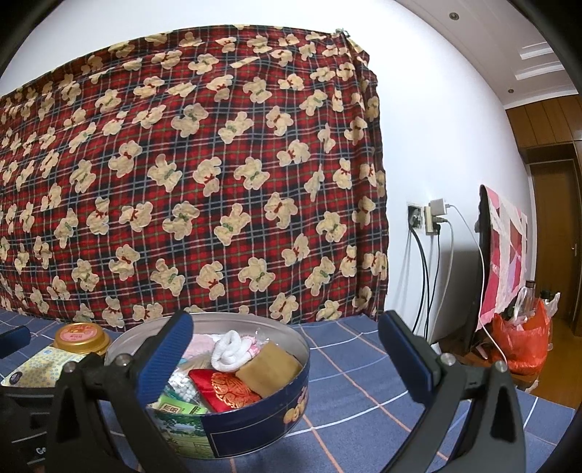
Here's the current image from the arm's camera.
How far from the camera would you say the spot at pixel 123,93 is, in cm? Depth: 33.2 centimetres.
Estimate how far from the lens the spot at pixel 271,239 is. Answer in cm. 47.2 centimetres from the camera.
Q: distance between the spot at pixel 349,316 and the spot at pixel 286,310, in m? I'd say 0.174 metres.
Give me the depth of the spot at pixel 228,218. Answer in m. The spot at pixel 228,218 sits about 0.448 metres away.
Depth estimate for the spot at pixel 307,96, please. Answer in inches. Somewhere near 18.8 inches.
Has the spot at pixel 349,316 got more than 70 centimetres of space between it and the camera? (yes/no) no
